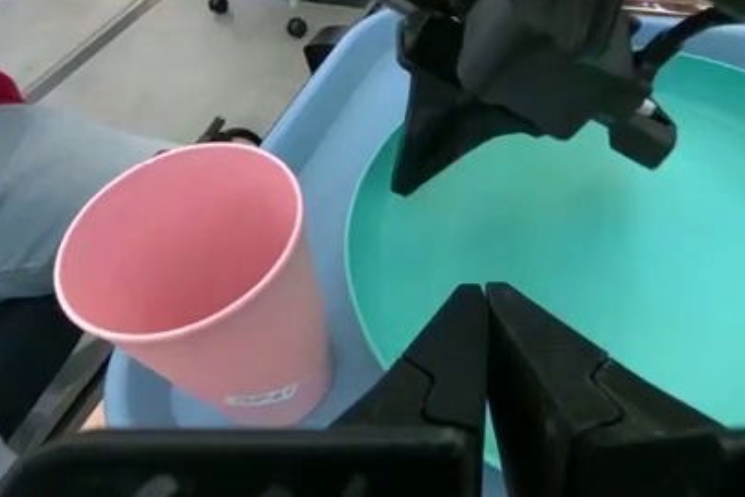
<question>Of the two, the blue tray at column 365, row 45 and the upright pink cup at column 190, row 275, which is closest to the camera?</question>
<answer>the upright pink cup</answer>
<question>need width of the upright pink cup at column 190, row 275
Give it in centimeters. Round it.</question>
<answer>10 centimeters</answer>
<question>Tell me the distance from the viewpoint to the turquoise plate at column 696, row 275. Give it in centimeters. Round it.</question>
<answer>27 centimeters</answer>
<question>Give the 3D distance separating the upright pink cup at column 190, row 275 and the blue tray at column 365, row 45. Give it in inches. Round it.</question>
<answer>9 inches</answer>
